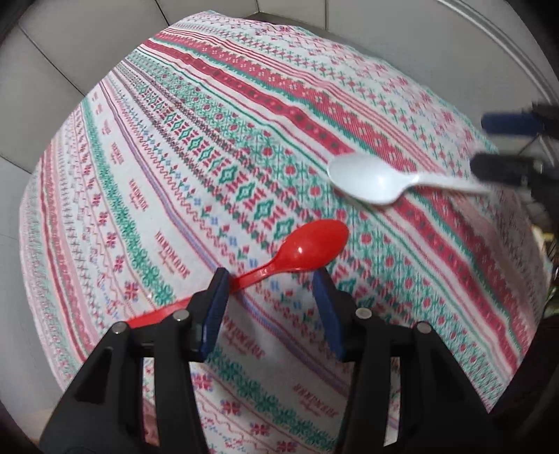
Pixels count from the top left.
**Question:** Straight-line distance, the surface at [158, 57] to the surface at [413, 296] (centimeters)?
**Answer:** ~40.0 centimeters

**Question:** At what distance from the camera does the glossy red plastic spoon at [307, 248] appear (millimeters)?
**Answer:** ~118 millimeters

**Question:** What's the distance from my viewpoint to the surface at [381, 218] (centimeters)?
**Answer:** ~12.3 centimeters

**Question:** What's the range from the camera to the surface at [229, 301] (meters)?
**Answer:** ~0.123 meters

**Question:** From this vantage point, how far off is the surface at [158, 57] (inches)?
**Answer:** ~8.4 inches

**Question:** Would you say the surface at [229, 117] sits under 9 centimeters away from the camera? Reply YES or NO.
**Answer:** NO

